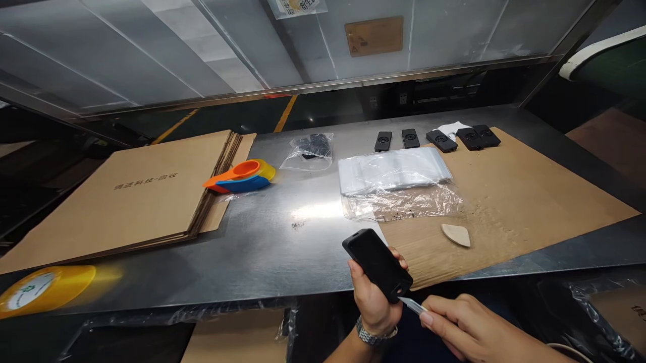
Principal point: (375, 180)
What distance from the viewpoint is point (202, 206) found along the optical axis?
45.2 centimetres

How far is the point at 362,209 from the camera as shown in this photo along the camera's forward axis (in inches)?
16.23

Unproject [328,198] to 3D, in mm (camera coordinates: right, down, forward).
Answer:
(-132, 66, 454)

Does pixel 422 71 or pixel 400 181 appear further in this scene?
pixel 422 71

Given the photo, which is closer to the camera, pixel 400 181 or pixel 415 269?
pixel 415 269

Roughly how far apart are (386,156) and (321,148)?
206 millimetres

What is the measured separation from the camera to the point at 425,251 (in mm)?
340

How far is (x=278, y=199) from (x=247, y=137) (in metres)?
0.451

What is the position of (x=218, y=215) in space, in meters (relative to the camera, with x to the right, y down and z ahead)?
(-0.446, 0.131, 0.457)

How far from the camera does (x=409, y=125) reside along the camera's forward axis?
614 millimetres

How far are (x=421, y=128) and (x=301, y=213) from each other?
1.820 feet

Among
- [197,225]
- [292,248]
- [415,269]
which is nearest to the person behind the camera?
[415,269]

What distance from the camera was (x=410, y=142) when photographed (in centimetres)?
52.1

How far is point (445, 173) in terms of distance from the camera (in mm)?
431

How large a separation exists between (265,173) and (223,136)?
1.200ft

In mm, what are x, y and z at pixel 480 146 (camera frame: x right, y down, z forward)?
(324, -143, 492)

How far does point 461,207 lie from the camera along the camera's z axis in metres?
0.394

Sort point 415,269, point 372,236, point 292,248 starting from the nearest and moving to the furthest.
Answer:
point 372,236
point 415,269
point 292,248

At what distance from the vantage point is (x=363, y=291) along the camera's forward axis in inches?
7.70

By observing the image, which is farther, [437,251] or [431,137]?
[431,137]

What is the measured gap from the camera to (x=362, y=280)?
20.1cm

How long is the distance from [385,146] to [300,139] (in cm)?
32.0

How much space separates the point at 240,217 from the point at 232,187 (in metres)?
0.125
